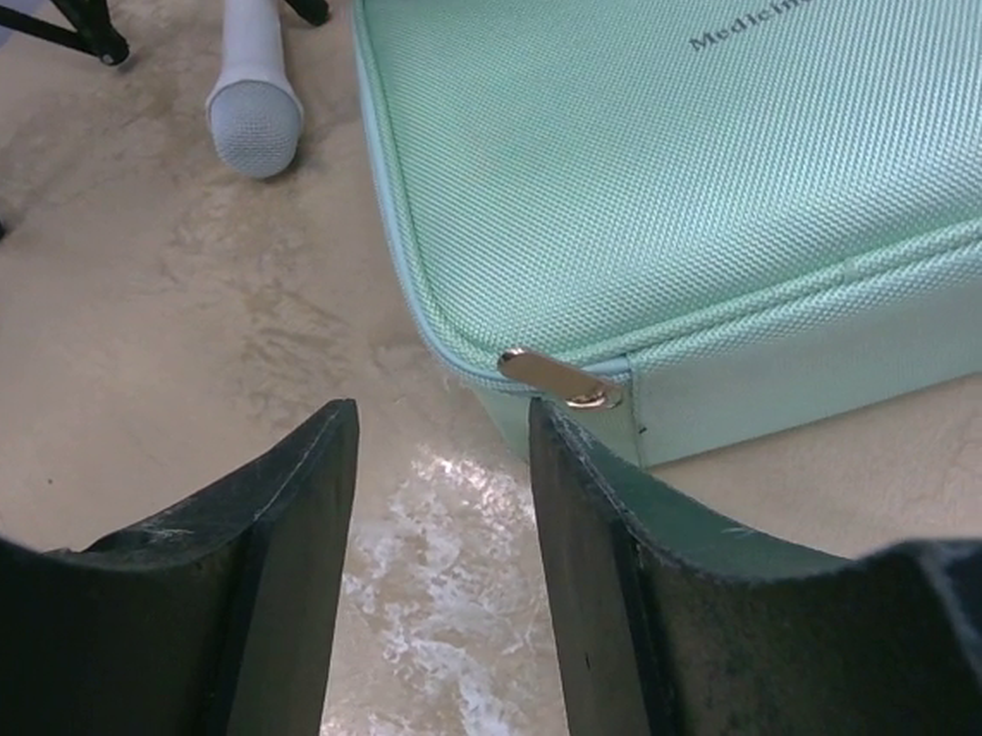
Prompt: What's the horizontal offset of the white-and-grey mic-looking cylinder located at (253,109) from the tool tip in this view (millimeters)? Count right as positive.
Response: -93

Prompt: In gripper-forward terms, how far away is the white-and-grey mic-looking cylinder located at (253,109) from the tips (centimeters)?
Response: 21.5

